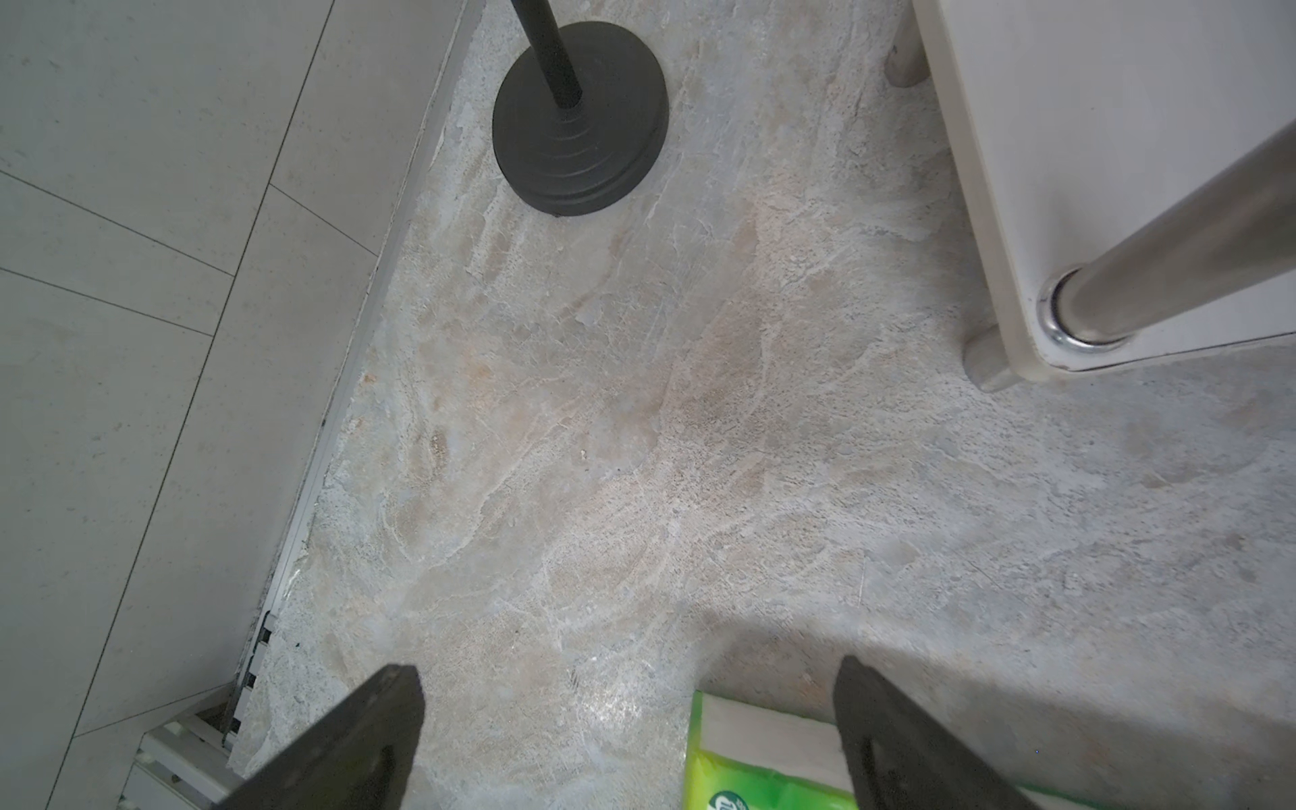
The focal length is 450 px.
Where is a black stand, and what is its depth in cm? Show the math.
Position in the image: (582, 105)
Endpoints: (497, 98), (666, 127)
Apparent size = √((666 - 497)² + (127 - 98)²) = 171 px
True size ≈ 11.0 cm
Distance = focal length · true size / apparent size = 450 · 11.0 / 171 = 28.9 cm
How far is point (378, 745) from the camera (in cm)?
7.8
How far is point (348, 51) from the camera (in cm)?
29.5
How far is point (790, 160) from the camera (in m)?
0.254
